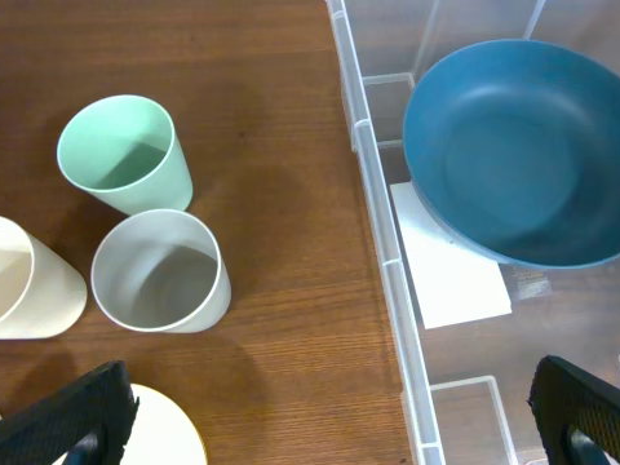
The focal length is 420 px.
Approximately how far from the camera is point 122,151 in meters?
0.35

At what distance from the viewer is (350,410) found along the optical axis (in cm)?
30.3

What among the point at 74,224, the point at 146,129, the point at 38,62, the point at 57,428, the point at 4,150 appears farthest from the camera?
the point at 38,62

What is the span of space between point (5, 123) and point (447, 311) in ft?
1.42

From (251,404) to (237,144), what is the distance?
0.22 metres

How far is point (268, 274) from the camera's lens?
342mm

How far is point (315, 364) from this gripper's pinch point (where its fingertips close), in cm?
23.0

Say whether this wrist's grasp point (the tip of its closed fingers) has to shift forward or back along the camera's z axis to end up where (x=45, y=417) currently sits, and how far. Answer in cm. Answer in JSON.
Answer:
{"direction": "back", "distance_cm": 2.4}

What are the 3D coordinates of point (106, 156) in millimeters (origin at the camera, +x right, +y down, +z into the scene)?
(-159, -59, 338)

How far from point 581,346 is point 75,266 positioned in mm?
407

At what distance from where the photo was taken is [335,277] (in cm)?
33.9

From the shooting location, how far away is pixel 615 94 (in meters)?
0.33

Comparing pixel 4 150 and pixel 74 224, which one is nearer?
pixel 74 224

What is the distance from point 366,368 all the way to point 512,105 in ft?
0.88

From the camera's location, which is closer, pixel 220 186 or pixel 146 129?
pixel 146 129

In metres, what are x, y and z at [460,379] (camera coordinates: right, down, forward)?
(0.112, 0.109, 0.305)

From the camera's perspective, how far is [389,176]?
366mm

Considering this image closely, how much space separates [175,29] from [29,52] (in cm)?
14.6

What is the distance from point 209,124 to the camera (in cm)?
39.7

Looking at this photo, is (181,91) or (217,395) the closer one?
(217,395)

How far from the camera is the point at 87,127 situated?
311 mm

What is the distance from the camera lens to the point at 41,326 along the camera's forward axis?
295mm

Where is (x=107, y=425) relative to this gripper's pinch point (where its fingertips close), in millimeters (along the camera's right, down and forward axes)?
(-46, 5, -8)

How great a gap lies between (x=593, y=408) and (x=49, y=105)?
47.7cm

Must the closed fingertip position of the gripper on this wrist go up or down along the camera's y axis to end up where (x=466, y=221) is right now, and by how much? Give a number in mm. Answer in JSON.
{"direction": "up", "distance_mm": 43}

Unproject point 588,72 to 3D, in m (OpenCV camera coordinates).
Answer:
(0.235, -0.135, 0.337)

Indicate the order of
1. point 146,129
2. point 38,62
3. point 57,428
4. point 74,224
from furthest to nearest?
1. point 38,62
2. point 74,224
3. point 146,129
4. point 57,428
